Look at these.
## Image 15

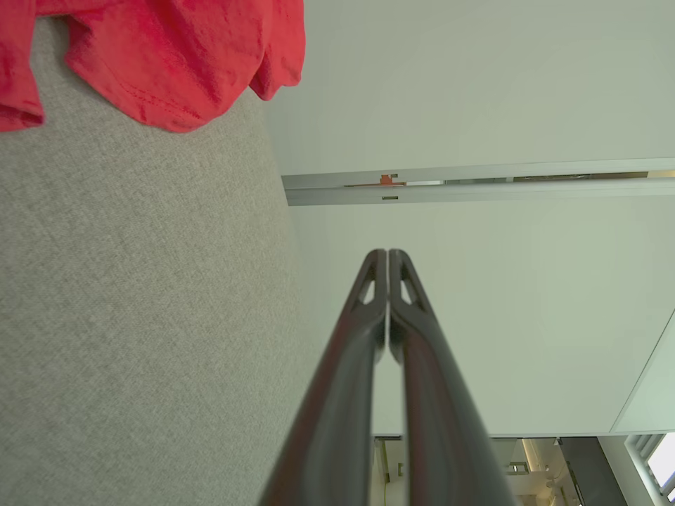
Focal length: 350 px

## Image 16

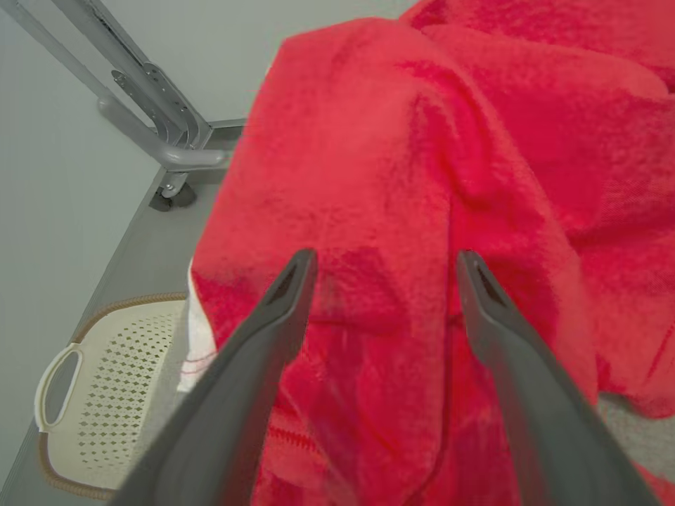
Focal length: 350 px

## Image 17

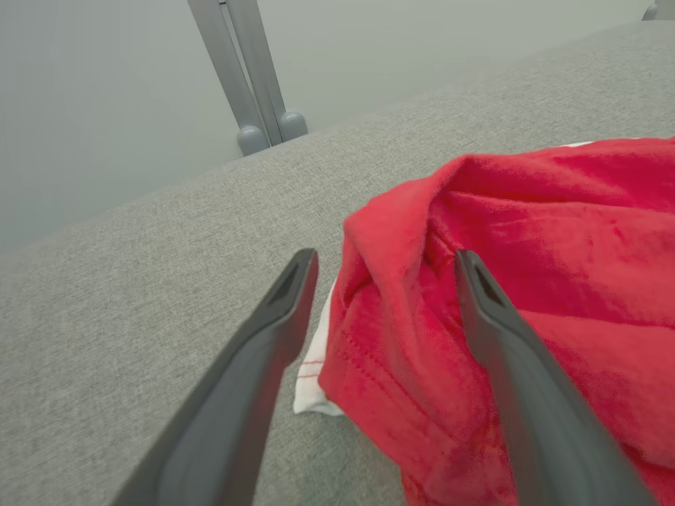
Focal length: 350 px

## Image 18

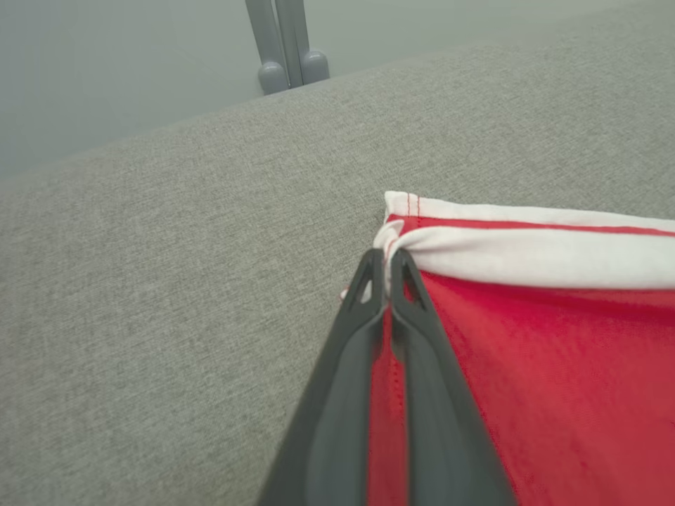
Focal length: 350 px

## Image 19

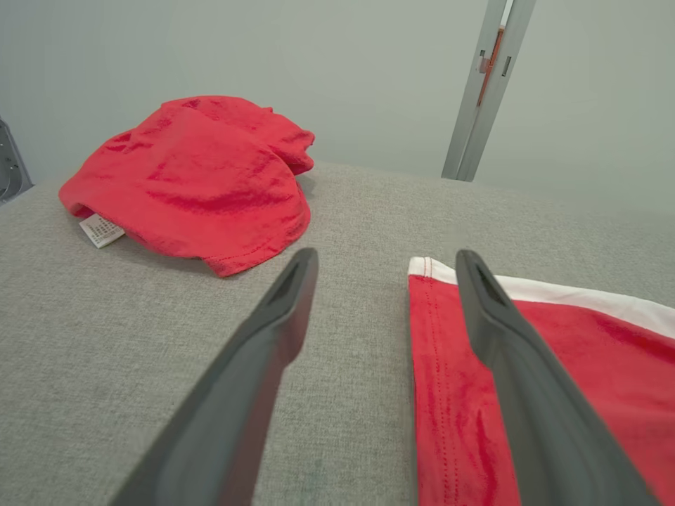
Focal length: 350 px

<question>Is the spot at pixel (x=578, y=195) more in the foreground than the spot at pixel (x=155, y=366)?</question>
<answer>No</answer>
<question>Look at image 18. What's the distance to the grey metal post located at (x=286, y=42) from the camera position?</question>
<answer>491 mm</answer>
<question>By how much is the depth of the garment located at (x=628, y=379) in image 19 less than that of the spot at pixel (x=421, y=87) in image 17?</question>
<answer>405 mm</answer>
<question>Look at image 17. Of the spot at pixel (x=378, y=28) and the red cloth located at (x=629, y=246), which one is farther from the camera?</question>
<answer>The spot at pixel (x=378, y=28)</answer>
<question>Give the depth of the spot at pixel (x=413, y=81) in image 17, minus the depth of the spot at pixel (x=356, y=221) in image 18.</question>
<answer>411 mm</answer>
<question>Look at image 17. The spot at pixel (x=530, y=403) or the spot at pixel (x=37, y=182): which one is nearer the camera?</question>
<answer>The spot at pixel (x=530, y=403)</answer>
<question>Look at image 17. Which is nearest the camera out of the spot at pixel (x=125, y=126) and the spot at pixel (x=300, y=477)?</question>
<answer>The spot at pixel (x=300, y=477)</answer>
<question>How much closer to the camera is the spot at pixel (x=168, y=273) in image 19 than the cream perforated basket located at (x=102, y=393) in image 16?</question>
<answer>294 mm</answer>
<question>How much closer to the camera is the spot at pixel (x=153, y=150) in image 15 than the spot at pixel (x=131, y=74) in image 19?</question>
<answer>487 mm</answer>
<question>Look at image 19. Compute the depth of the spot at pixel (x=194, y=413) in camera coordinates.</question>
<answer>62 mm</answer>
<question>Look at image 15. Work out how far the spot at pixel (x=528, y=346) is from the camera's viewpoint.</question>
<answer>918 mm</answer>
